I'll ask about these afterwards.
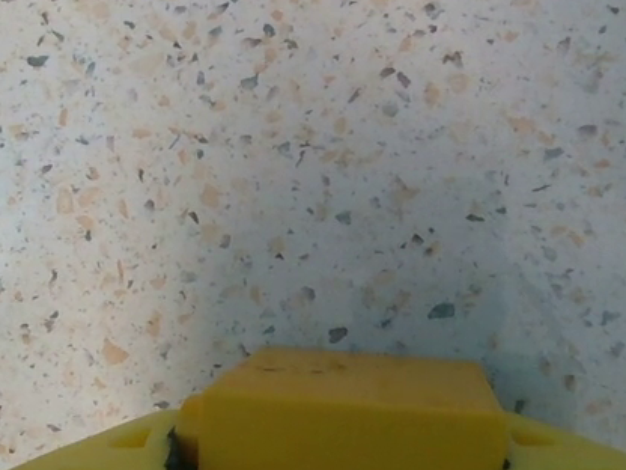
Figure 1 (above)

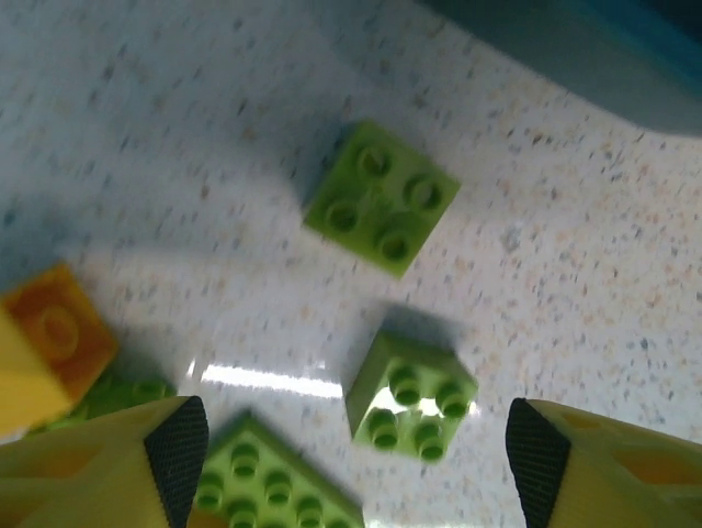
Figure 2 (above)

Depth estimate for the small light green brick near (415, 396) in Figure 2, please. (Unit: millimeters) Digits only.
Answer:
128
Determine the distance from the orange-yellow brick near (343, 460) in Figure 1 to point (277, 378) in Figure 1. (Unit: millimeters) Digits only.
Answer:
16
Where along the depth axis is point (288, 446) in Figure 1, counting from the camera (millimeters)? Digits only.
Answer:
74
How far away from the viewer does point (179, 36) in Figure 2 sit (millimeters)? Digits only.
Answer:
111
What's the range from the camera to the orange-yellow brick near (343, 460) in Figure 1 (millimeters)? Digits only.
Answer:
73
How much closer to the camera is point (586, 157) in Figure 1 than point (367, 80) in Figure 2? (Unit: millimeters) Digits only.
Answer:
22
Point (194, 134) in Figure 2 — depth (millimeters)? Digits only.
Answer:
119
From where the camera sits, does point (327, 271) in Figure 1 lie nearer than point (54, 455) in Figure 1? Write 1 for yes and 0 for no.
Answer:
0
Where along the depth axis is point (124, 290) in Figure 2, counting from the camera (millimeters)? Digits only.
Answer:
129
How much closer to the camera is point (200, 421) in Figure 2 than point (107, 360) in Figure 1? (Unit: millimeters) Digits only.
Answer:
22
